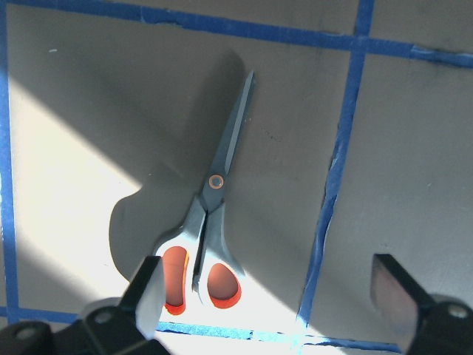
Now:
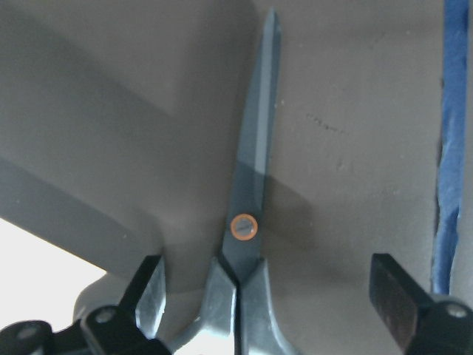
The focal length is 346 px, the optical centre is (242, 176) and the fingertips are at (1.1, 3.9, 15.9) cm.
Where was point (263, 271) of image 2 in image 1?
[222, 208]
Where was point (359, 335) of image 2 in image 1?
[269, 256]
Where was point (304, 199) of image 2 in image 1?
[252, 173]
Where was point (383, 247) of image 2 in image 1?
[291, 208]
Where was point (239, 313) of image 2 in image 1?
[204, 227]
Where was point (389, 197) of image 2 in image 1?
[299, 181]
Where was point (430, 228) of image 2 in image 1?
[319, 203]
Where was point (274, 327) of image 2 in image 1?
[222, 239]
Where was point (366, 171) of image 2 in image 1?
[288, 165]
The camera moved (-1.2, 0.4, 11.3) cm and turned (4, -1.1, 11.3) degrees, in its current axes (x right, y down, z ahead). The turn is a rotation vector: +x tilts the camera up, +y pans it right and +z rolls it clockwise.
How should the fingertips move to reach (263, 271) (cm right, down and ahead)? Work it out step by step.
Match in image 1: (222, 208)
Lens distortion: small
Without the rotation = (222, 208) rotated by (-4, 1.1, -11.3) degrees = (238, 235)
Shift in y = 235 - 271 = -36 px
Pixels from centre = 235 - 176 = 59 px
Depth = (focal length * move down - pixels from centre * move ahead) / shift = (346 * 0.4 - 59 * 11.3) / (-36) = (138.4 - 666.7) / (-36) = -528.3 / (-36) = 14.7 cm
Right of the camera = (x - centre x) * depth / focal length = (263 - 242) * 14.7 / 346 = 0.9 cm
Down from the camera = (y - centre y) * depth / focal length = (271 - 176) * 14.7 / 346 = 4.0 cm
From the fingertips = (right, down, depth) - fingertips = (0.9, 4.0, 14.7) - (1.1, 3.9, 15.9) = (-0.2, 0.1, -1.2) cm
Would the fingertips close on that exact spot? yes
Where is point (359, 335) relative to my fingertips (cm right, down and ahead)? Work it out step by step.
Match in image 1: (269, 256)
Lens distortion: small
Without the rotation = (269, 256) rotated by (-4, 1.1, -11.3) degrees = (294, 274)
Shift in x = 294 - 359 = -65 px
Pixels from centre = 294 - 242 = 52 px
Depth = (focal length * move right - pixels from centre * move ahead) / shift = (346 * (-1.2) - 52 * 11.3) / (-65) = (-415.2 - 587.6) / (-65) = -1002.8 / (-65) = 15.4 cm
Right of the camera = (x - centre x) * depth / focal length = (359 - 242) * 15.4 / 346 = 5.2 cm
Down from the camera = (y - centre y) * depth / focal length = (335 - 176) * 15.4 / 346 = 7.1 cm
From the fingertips = (right, down, depth) - fingertips = (5.2, 7.1, 15.4) - (1.1, 3.9, 15.9) = (4.1, 3.2, -0.5) cm
Would the fingertips close on that exact spot? no
